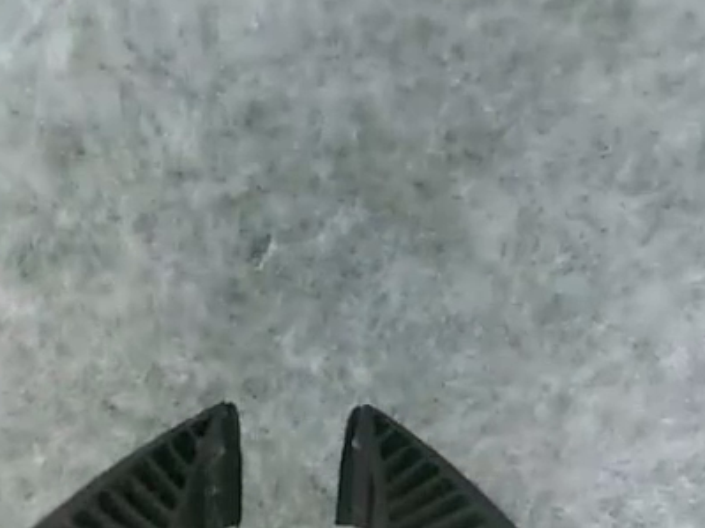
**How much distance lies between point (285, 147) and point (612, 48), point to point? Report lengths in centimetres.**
~5.7 centimetres

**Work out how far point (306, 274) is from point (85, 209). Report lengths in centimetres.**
~3.9 centimetres

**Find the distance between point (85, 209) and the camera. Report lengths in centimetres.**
~13.2 centimetres

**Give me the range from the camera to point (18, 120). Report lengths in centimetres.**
~12.9 centimetres

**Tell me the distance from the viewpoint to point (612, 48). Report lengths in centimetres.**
~13.8 centimetres

